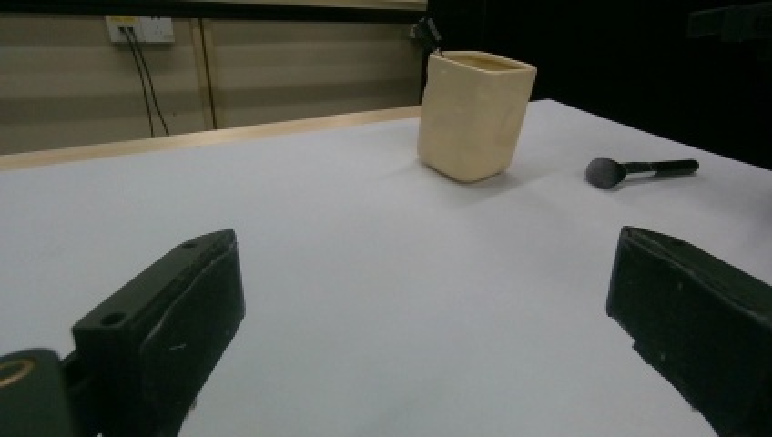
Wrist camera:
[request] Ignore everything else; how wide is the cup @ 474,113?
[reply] 4 in
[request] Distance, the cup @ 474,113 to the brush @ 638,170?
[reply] 8 in
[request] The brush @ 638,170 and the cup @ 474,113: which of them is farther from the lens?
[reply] the brush
